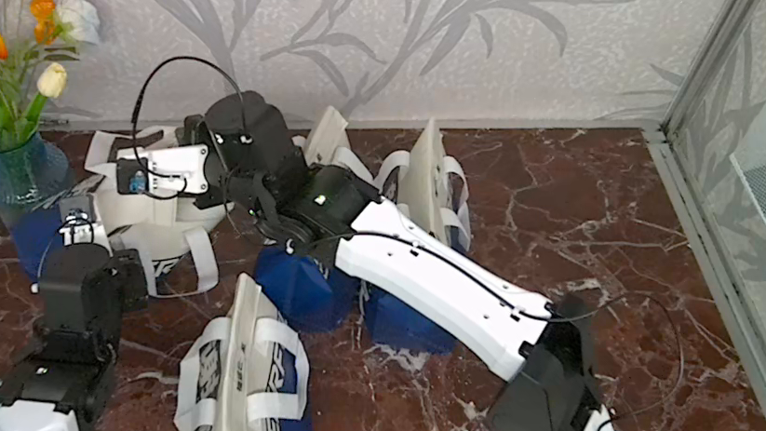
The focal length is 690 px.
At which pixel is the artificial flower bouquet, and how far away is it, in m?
(4, 87), 0.932 m
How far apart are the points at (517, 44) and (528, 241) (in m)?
0.334
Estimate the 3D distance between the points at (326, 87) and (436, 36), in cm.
21.0
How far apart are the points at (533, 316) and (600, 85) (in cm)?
79.3
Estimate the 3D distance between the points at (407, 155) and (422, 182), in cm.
8.3
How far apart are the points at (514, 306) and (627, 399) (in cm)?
47.3
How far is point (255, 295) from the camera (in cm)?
74.6
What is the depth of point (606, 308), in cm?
100.7
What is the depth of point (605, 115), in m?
1.272
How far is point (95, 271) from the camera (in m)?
0.618
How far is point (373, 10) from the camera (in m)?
1.094
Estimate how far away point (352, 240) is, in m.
0.585
